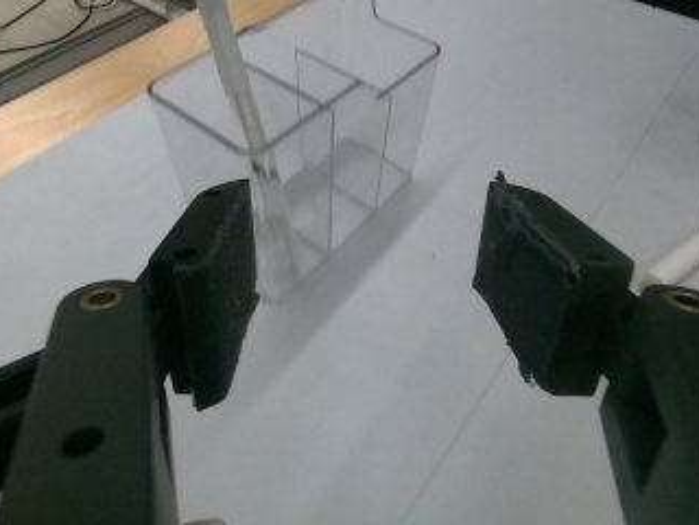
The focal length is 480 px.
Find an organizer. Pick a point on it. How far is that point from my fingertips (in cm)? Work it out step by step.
Where the fingertips would meet: at (357, 242), depth: about 10.8 cm
Organizer: at (337, 132), depth: about 19.2 cm
Ahead = object depth - fingertip depth = 19.2 - 10.8 = 8.4 cm
Right of the fingertips: about -0.4 cm
Down from the fingertips: about -4.8 cm
Straight-line distance = sqrt(ahead^2 + right^2 + down^2) = sqrt(8.4^2 + (-0.4)^2 + (-4.8)^2) = 9.7 cm
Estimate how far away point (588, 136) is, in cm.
32.4
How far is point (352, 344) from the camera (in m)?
0.230
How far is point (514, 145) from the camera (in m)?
0.316
